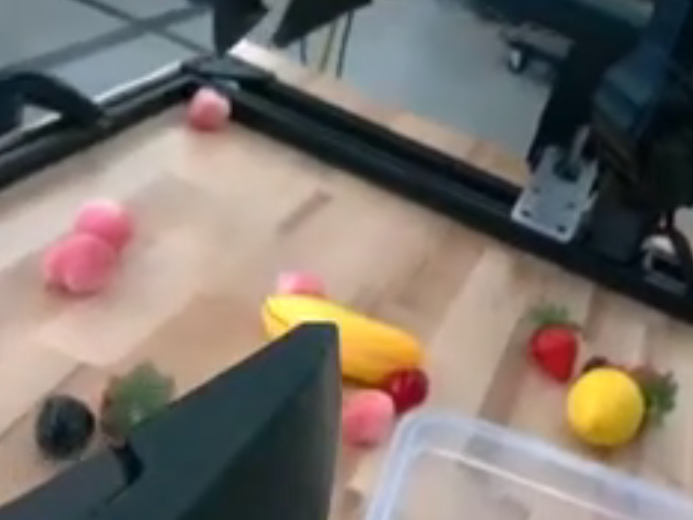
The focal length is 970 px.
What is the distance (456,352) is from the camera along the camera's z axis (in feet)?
2.380

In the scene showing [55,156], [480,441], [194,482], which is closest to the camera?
[194,482]

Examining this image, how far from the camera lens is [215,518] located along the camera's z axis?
7.1cm

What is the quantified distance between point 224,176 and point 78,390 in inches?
12.88

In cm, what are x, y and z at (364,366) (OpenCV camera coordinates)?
(1.4, 6.8, 63.1)

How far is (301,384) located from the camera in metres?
0.090

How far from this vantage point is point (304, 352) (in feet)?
0.322

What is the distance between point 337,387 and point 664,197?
25.22 inches

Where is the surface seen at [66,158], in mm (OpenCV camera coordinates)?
(-219, -82, 794)

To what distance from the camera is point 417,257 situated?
84.1 cm

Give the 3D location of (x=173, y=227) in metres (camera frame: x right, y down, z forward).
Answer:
(-0.129, -0.026, 0.757)

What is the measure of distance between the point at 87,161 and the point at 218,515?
2.503ft

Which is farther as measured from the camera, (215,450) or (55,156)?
(55,156)

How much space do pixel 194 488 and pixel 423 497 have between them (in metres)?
0.481

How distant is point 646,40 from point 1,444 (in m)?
0.490

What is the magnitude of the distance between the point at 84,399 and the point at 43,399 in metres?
0.022

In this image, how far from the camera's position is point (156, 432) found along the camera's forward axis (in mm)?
79

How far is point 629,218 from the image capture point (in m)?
0.743

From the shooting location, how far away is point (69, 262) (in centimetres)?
64.9

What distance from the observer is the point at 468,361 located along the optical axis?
28.43 inches

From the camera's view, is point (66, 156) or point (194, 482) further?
point (66, 156)

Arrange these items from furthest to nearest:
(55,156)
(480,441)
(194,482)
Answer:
(55,156), (480,441), (194,482)

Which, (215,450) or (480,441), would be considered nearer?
(215,450)
